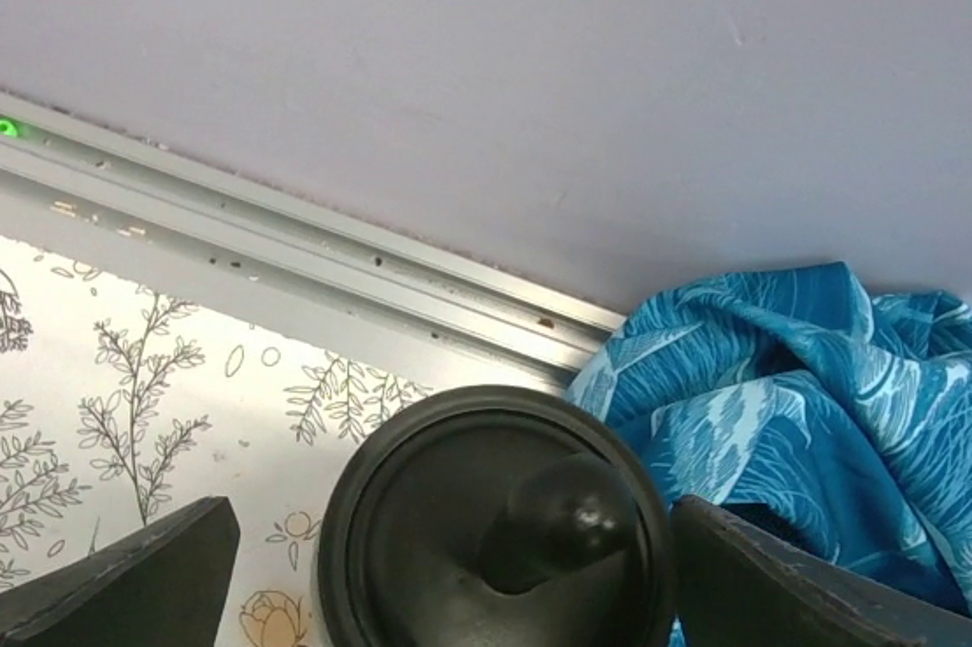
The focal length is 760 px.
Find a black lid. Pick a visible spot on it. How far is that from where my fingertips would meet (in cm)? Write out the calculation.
Where the fingertips would meet: pixel (447, 513), depth ≈ 14.9 cm
Black lid: pixel (497, 586), depth ≈ 11.9 cm
Forward = object depth - fingertip depth = 11.9 - 14.9 = -3.0 cm
Right of the fingertips ≈ 0.8 cm
Down from the fingertips ≈ 0.8 cm
Total distance = √(forward² + right² + down²) = √((-3.0)² + 0.8² + 0.8²) = 3.2 cm
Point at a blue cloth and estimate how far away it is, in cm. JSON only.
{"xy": [967, 469], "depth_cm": 20.8}
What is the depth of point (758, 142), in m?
0.23
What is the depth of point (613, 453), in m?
0.14
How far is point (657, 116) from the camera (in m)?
0.23
